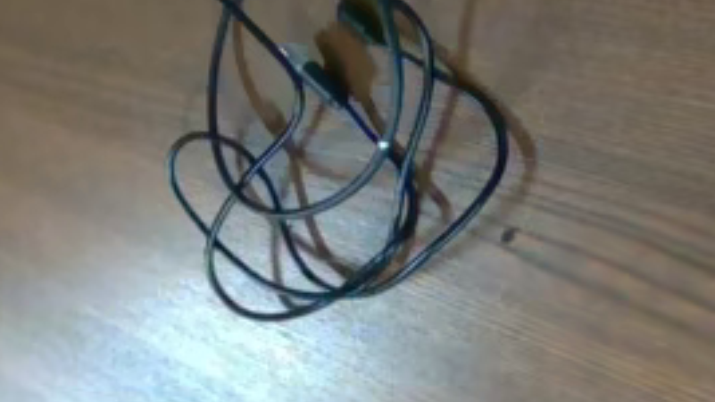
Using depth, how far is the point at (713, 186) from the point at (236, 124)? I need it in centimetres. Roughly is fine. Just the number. 20
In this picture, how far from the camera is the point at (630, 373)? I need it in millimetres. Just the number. 287
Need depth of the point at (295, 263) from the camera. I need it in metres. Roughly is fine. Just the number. 0.37
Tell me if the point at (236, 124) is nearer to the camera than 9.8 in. no
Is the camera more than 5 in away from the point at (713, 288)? yes
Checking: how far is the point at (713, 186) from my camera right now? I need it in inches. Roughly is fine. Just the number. 10
